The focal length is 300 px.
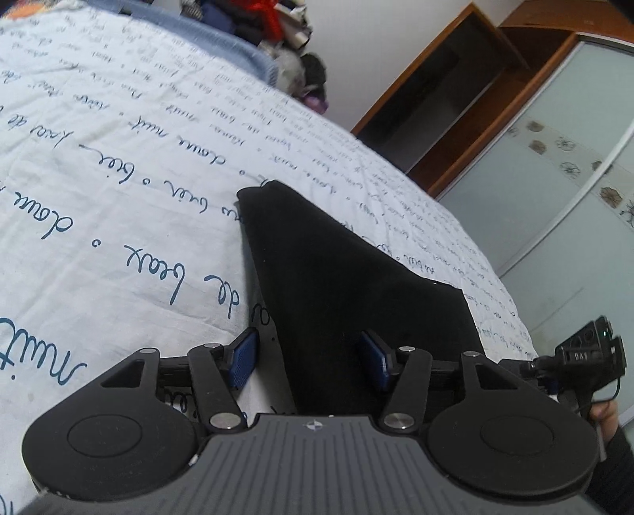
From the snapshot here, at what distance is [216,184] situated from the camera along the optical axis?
0.701 ft

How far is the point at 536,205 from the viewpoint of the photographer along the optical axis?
1.00m

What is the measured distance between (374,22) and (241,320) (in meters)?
2.72

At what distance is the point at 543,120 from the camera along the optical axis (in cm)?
108.8

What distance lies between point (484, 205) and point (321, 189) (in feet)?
4.30

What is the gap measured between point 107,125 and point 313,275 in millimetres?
200

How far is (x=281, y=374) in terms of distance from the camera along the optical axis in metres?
0.13

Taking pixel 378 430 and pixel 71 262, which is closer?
pixel 378 430

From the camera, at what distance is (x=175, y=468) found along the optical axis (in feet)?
0.15

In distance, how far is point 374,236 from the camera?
1.103 ft

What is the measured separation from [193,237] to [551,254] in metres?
1.17

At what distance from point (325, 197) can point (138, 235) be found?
0.726 ft

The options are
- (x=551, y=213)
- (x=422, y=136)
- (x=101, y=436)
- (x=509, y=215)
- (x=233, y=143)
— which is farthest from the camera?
(x=422, y=136)

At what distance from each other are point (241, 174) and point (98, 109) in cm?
14.9

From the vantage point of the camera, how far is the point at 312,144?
443mm

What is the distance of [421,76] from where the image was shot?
3.01 metres

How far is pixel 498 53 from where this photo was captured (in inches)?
79.68

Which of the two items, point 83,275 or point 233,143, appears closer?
point 83,275

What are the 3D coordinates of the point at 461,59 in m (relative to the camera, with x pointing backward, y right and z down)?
(-2.569, 1.774, -2.495)

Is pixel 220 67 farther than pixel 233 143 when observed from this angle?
Yes

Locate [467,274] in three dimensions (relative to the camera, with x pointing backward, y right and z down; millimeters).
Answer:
(-520, 299, 13)

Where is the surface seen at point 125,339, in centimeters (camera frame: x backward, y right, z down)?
(-10.3, -7.8, 3.0)

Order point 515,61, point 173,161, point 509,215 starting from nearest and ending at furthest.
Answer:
point 173,161
point 509,215
point 515,61
